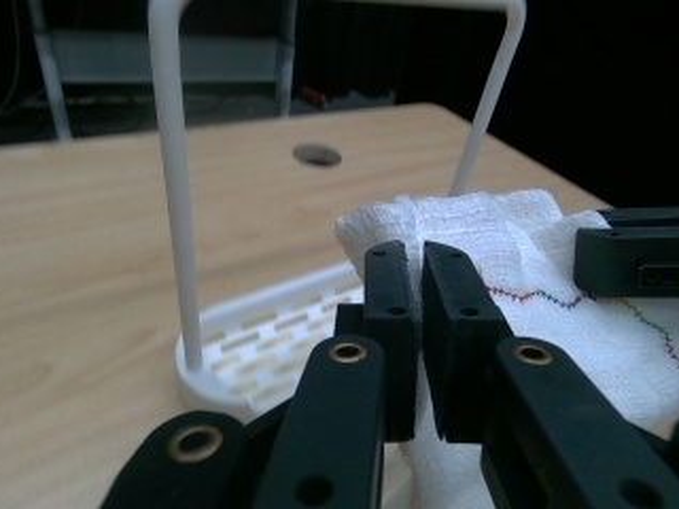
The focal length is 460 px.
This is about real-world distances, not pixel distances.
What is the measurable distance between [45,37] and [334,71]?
137.9cm

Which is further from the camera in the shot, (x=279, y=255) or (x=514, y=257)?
(x=279, y=255)

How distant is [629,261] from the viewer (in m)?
0.130

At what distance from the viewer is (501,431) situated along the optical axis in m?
0.069

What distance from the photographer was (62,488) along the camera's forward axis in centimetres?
19.3

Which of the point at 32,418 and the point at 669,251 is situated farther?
the point at 32,418

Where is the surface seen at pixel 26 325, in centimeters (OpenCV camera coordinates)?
(-16.6, 3.8, 25.3)

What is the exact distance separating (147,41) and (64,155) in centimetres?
127.1

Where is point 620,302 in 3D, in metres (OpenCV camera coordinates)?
(0.090, 0.015, 0.141)

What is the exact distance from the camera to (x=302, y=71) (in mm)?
2283

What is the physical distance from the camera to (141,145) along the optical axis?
1.380 ft

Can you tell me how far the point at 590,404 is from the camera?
2.23 inches

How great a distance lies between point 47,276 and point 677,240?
313 millimetres

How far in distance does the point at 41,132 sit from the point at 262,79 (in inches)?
30.32

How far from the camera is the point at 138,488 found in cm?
5.0

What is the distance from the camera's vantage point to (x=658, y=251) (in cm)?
12.5

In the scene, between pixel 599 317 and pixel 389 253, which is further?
pixel 599 317

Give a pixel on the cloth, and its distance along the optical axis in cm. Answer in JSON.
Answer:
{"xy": [563, 308], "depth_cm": 13.1}

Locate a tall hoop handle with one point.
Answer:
[172, 160]
